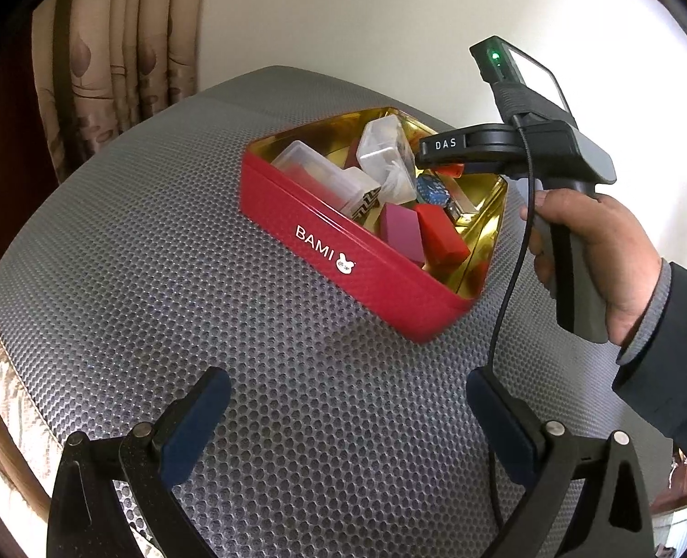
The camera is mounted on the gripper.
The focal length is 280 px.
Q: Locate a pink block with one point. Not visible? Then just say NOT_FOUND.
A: (399,234)
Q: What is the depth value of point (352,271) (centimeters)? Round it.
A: Approx. 19 centimetres.
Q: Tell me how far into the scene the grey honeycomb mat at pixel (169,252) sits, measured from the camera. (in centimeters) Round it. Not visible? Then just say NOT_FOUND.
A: Approx. 19 centimetres.
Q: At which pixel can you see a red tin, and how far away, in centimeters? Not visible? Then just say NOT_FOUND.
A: (333,247), 18 centimetres
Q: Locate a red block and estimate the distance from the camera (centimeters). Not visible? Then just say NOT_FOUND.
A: (442,238), 24 centimetres
